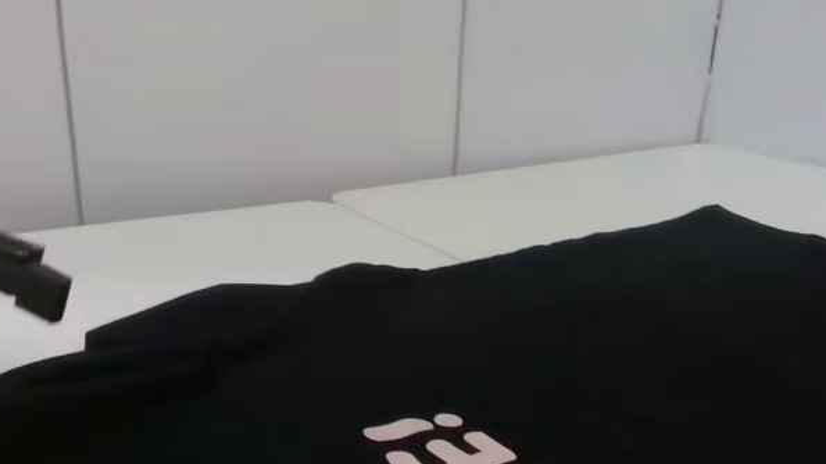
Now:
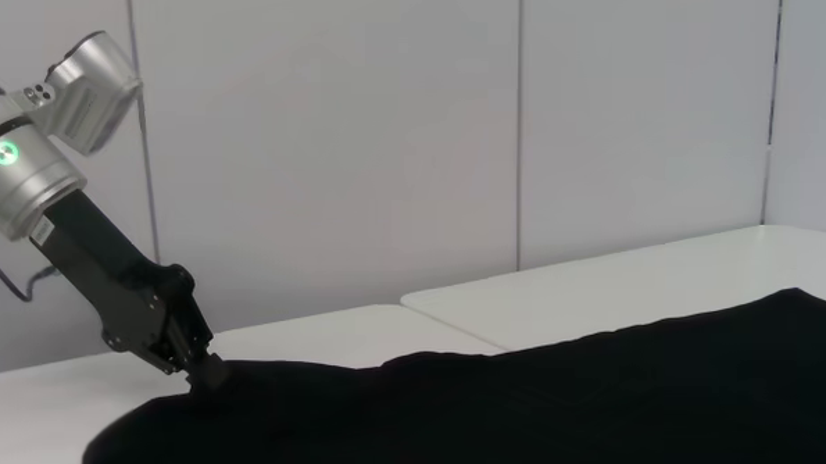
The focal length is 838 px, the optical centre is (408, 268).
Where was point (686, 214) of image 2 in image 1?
[625, 129]
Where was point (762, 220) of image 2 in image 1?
[698, 139]
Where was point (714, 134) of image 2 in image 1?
[659, 47]
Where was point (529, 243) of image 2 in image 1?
[467, 149]
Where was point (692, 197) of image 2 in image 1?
[631, 112]
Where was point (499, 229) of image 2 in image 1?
[437, 132]
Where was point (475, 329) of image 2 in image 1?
[408, 231]
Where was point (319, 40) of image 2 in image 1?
out of view
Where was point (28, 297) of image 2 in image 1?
out of view
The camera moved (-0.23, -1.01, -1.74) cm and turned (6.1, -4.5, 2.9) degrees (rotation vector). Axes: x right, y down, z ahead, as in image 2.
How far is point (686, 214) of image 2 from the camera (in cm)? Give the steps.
Match in image 1: (625, 129)
Lens distortion: small
Corrected for the turn = (625, 129) rotated by (-6.1, 4.5, -2.9) degrees = (688, 205)
Parallax in y = 205 - 214 = -9 px, too small to triangulate
Estimated depth ~ 108.3 cm
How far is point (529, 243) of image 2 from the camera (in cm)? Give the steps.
Match in image 1: (467, 149)
Lens distortion: small
Corrected for the turn = (467, 149) rotated by (-6.1, 4.5, -2.9) degrees = (529, 234)
Parallax in y = 234 - 243 = -9 px, too small to triangulate
Estimated depth ~ 97.1 cm
